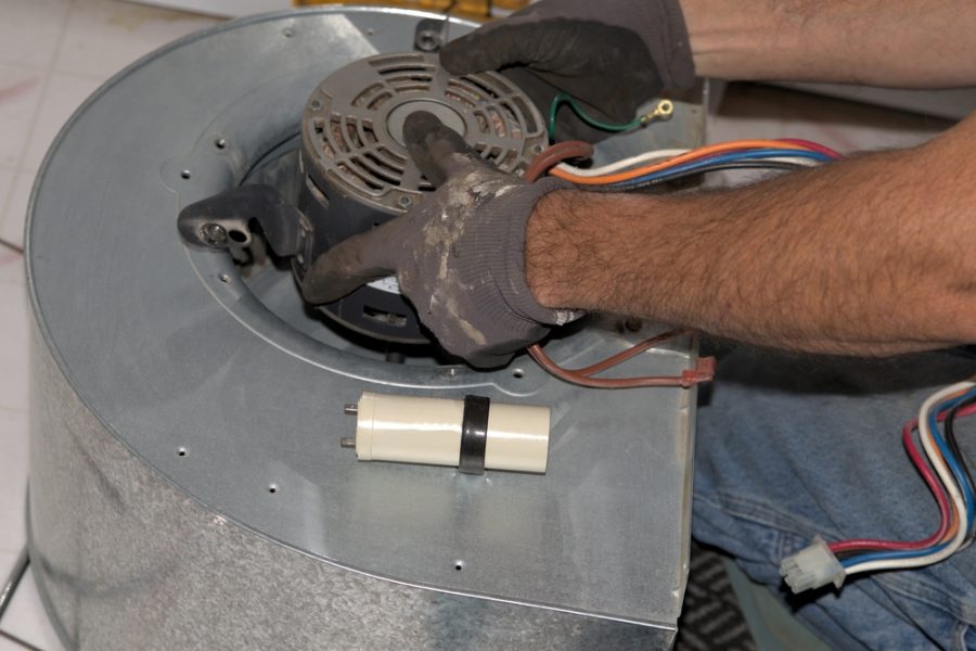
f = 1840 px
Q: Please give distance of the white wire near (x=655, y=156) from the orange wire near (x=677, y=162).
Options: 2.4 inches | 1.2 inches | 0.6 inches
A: 1.2 inches
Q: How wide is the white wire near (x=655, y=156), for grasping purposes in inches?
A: 0.1 inches
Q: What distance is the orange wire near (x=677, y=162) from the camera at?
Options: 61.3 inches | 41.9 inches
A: 41.9 inches
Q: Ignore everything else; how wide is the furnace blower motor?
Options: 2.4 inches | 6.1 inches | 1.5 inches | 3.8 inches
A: 6.1 inches
